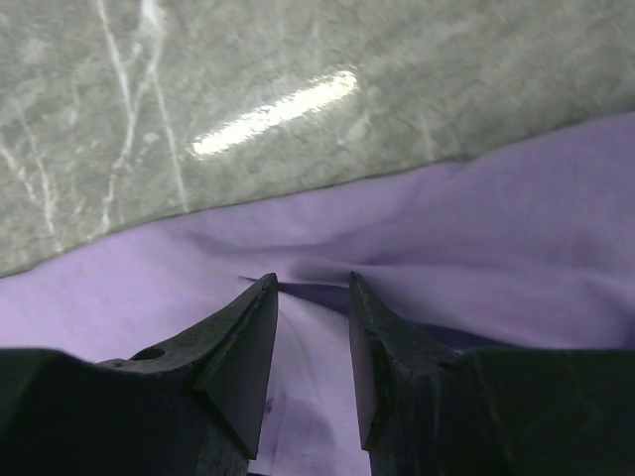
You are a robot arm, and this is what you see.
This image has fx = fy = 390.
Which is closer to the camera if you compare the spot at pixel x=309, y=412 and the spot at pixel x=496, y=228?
the spot at pixel x=496, y=228
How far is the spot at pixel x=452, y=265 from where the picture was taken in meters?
0.151 m
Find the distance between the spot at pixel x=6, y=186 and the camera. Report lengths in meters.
0.243 m
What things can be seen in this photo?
Black gripper fingers, purple fabric, grey marbled surface
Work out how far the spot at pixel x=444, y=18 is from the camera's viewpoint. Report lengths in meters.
0.135 m
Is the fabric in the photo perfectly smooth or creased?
Creased, with folds
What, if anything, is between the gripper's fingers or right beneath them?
Purple fabric lies right beneath the fingers, though it isn't clear whether they are touching it.
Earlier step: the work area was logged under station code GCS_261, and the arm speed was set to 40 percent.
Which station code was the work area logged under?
GCS_261
